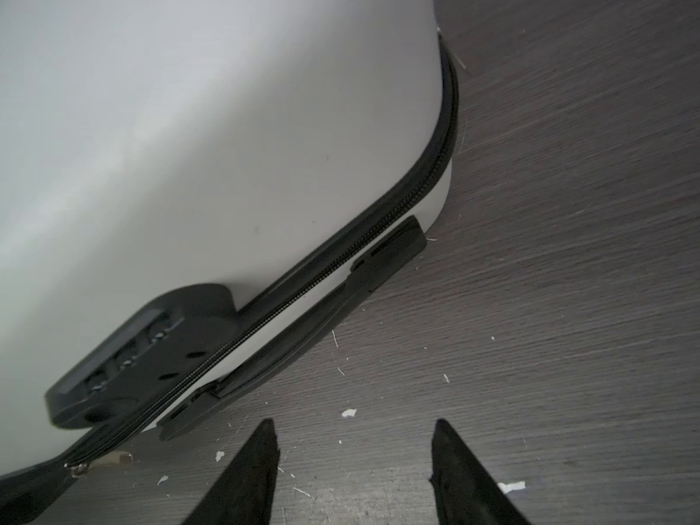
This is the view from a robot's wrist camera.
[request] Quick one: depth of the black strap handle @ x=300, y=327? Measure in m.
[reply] 0.177 m
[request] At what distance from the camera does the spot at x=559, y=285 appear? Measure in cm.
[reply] 19.4 cm
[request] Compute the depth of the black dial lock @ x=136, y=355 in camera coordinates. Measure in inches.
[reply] 4.0 in
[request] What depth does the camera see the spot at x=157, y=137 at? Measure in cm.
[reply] 7.2 cm
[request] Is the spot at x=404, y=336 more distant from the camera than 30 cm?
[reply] no
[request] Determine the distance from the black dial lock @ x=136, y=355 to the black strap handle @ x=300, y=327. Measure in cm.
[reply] 8.7 cm
